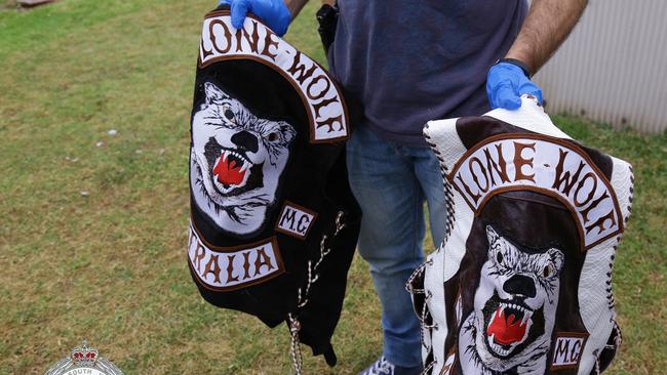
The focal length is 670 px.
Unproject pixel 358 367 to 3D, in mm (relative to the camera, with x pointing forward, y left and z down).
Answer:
(2469, -92, 659)

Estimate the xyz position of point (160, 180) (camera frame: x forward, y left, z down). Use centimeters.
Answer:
(377, 97, -4)

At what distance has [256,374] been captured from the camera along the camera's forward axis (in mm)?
2455

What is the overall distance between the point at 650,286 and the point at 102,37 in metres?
5.17

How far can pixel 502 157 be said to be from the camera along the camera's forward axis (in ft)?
4.01

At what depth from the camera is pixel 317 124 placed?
5.31 feet

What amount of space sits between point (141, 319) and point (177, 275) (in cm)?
30

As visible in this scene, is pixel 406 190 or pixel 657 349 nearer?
pixel 406 190

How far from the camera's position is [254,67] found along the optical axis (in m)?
1.52

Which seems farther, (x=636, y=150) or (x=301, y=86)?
(x=636, y=150)

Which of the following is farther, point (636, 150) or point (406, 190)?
point (636, 150)

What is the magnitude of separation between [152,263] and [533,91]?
224 centimetres

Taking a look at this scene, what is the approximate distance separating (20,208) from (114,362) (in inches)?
56.9

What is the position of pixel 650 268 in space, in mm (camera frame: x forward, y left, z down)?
(2834, -1330, 343)

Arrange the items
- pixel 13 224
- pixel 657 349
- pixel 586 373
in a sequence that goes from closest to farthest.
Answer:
pixel 586 373, pixel 657 349, pixel 13 224

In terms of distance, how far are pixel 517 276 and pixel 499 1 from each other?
66 cm

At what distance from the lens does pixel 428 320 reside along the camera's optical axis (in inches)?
62.7

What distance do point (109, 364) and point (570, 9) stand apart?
4.83ft

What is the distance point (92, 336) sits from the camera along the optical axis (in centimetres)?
267

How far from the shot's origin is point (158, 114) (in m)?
4.57

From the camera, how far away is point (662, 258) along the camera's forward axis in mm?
2891

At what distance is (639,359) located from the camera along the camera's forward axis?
241 centimetres

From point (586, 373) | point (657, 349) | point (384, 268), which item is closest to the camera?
point (586, 373)
